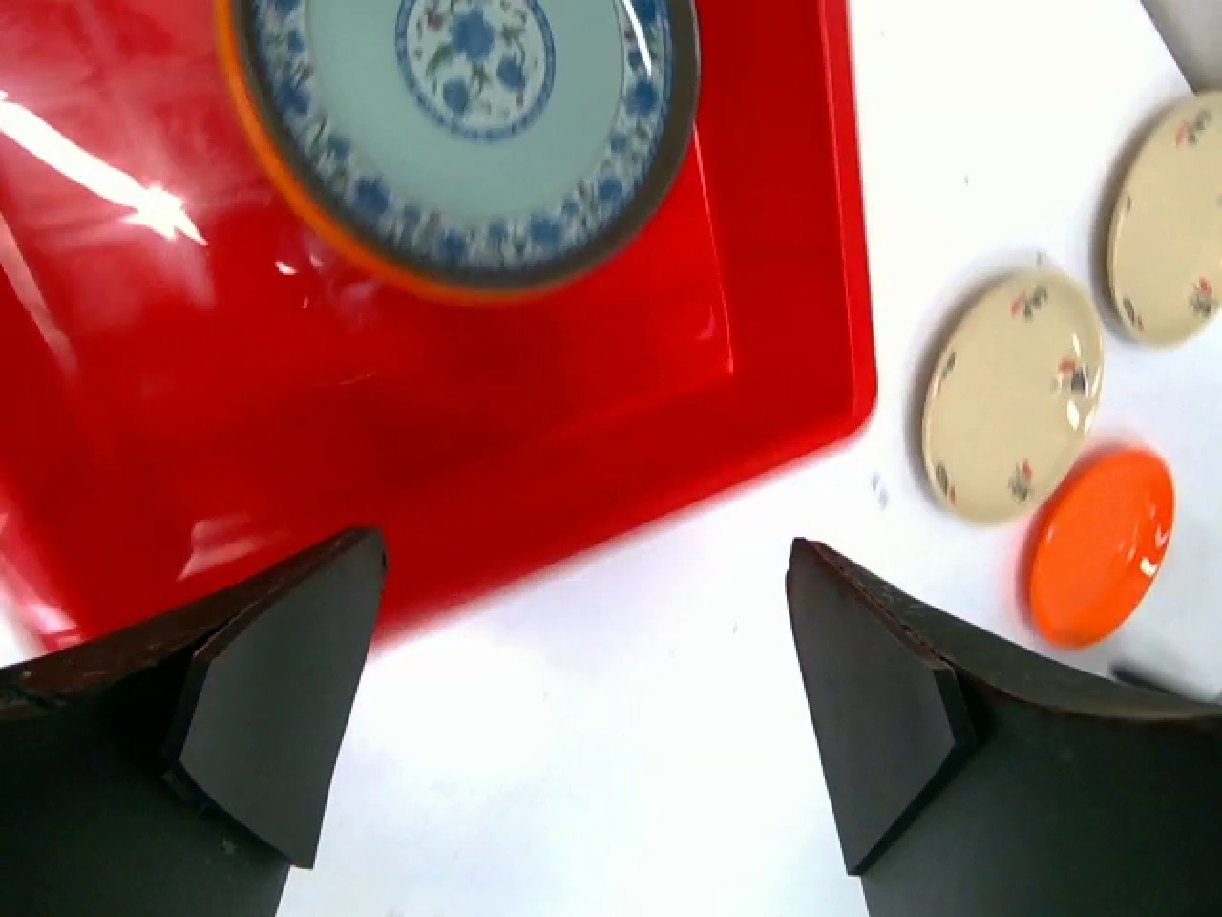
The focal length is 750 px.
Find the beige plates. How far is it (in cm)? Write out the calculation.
Position in the image: (1014, 392)
Edge pixels: (963, 517), (1061, 272)
Size in the image = √((1061 - 963)² + (517 - 272)²) = 264 px
Actual size ≈ 15.3 cm
Depth = focal length × actual size / size in the image = 750 × 15.3 / 264 = 43.5 cm
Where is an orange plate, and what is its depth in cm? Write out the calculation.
Position in the image: (1102, 545)
Edge pixels: (1046, 640), (1150, 449)
Size in the image = √((1150 - 1046)² + (640 - 449)²) = 217 px
Actual size ≈ 15.4 cm
Depth = focal length × actual size / size in the image = 750 × 15.4 / 217 = 53.2 cm
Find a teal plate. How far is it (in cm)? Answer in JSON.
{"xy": [468, 115], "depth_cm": 24.4}
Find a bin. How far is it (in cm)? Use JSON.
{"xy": [573, 440], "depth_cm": 32.5}
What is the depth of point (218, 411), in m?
0.27
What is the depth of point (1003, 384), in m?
0.45
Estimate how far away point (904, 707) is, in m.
0.09
